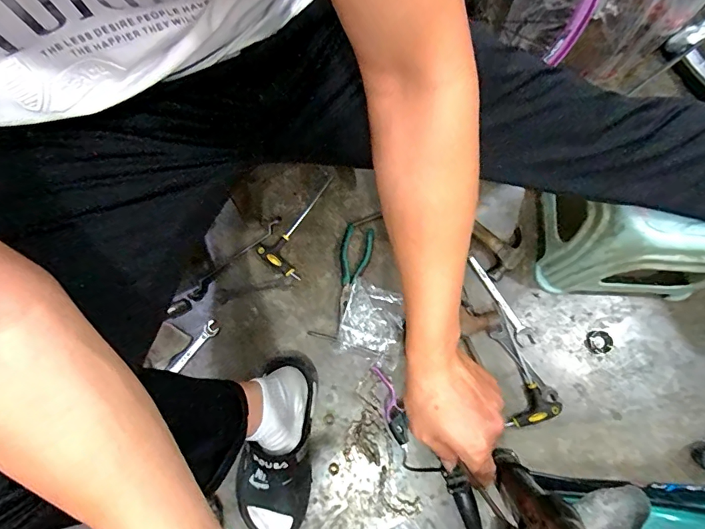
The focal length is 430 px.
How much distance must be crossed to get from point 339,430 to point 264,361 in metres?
0.177

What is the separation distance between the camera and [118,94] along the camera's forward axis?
322 mm

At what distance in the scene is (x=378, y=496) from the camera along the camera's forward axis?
28.26 inches

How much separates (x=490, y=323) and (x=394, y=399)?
205mm

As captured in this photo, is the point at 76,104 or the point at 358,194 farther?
the point at 358,194

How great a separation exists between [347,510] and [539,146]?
63.1cm

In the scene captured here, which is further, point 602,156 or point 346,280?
point 346,280

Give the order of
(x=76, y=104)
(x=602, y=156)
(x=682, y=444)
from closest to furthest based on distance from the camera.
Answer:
(x=76, y=104) → (x=602, y=156) → (x=682, y=444)

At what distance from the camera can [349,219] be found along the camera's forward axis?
812 millimetres

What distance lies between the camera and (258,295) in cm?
78.4

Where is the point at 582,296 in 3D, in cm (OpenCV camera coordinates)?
(42.2, 5.8, 78.8)

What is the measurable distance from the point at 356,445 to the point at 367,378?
112 millimetres

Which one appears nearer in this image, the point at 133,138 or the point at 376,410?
the point at 133,138

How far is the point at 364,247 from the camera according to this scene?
79.3cm

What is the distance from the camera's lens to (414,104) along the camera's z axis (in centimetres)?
30.7

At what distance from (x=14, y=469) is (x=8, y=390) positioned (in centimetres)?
5.4

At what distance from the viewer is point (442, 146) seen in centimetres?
31.4

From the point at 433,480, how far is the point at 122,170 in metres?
0.662

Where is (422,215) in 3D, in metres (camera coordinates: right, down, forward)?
(0.056, -0.039, 0.339)

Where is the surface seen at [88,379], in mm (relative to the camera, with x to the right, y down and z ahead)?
(-172, 75, 278)

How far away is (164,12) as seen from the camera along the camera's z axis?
27.9cm

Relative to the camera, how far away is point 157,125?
392 mm

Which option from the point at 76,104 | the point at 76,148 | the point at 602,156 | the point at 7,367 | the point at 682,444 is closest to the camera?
the point at 7,367
